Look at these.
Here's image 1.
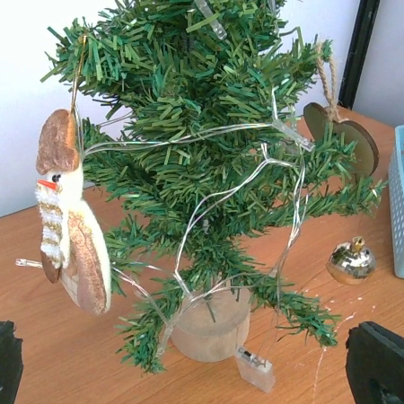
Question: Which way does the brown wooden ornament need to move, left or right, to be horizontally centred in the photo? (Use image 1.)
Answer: left

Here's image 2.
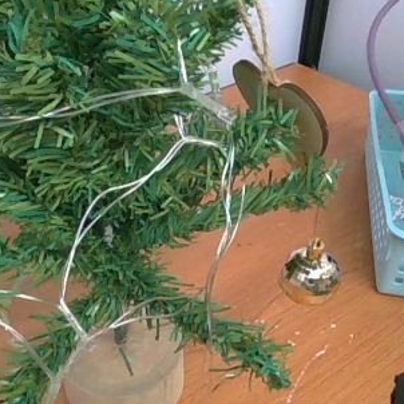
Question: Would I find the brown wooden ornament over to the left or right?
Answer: right

